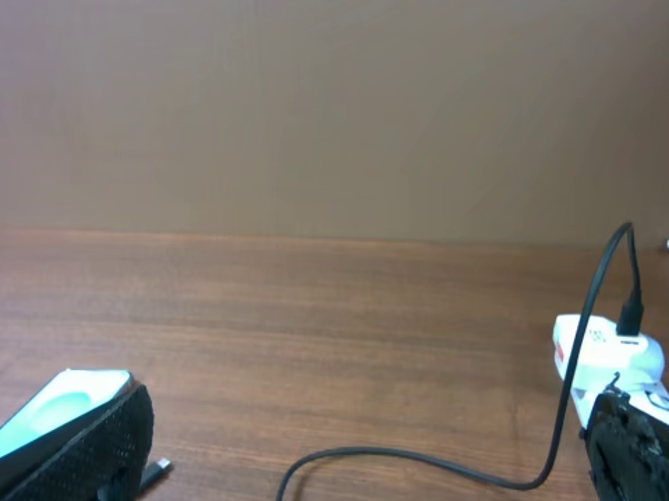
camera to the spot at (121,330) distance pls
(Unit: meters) 0.479 m
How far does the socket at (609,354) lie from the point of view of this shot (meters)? 0.308 m
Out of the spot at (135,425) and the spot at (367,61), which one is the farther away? the spot at (367,61)
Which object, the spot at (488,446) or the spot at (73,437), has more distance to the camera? the spot at (488,446)
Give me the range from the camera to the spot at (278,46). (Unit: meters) 0.570 m
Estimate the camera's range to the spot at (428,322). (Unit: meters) 0.457 m
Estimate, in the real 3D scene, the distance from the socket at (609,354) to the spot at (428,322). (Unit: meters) 0.180 m
